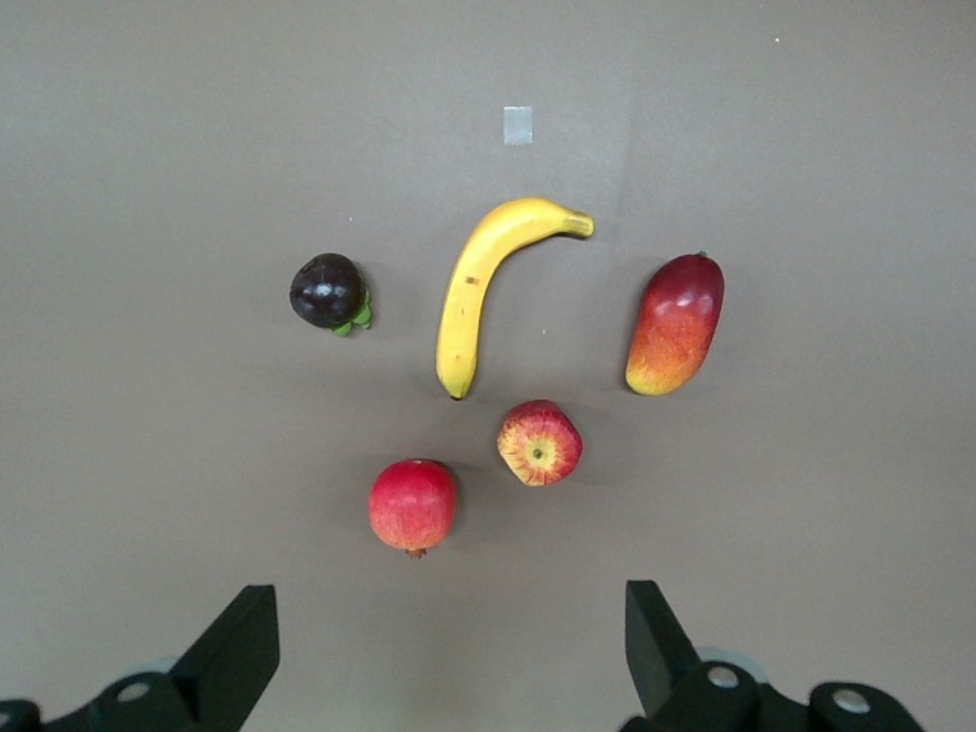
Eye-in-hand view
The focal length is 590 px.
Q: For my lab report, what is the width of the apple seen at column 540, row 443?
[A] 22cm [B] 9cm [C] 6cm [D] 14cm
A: [C] 6cm
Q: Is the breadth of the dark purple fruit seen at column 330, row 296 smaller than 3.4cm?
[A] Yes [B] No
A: [B] No
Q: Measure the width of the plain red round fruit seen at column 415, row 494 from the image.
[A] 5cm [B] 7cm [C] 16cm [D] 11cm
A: [B] 7cm
